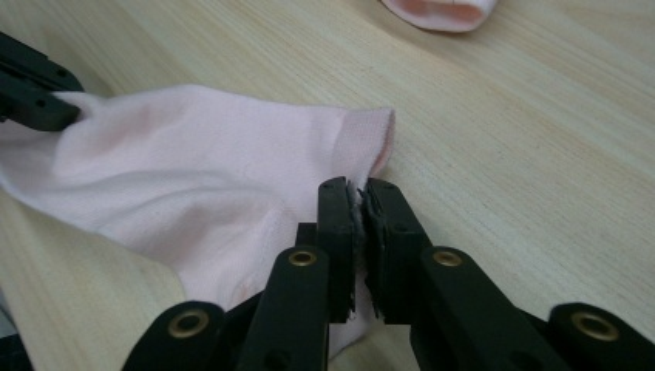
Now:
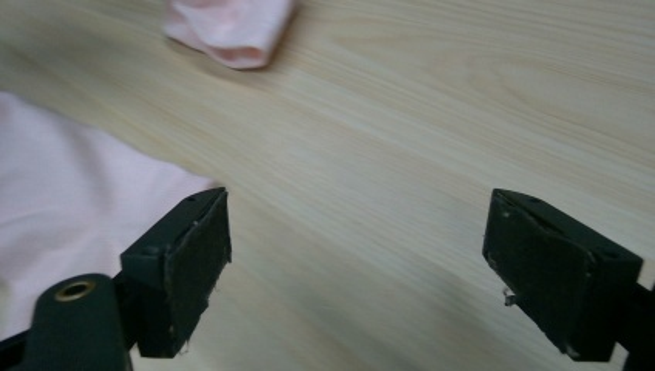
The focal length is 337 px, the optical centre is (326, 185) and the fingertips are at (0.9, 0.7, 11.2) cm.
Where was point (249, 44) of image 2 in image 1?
[469, 0]
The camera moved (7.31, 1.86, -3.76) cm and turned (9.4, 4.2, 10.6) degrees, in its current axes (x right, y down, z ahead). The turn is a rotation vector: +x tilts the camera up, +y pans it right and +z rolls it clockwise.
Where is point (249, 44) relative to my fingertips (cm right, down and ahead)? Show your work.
Match in image 1: (469, 0)
Lens distortion: small
Without the rotation = (469, 0) rotated by (-9.4, -4.2, -10.6) degrees = (404, 51)
Parallax in x = 404 - 249 = 155 px
Pixels from centre = 404 - 326 = 78 px
Depth = (focal length · move right - pixels from centre · move ahead) / parallax = (337 · 7.31 - 78 · (-3.76)) / 155 = (2463.47 - (-293.28)) / 155 = 2756.75 / 155 = 17.8 cm
Right of the camera = (x - centre x) · depth / focal length = (249 - 326) · 17.8 / 337 = -4.1 cm
Down from the camera = (y - centre y) · depth / focal length = (44 - 185) · 17.8 / 337 = -7.4 cm
Offset = (right, down, depth) - fingertips = (-4.1, -7.4, 17.8) - (0.9, 0.7, 11.2) = (-5.0, -8.1, 6.6) cm
If I closed now, would that point be between the fingertips? no
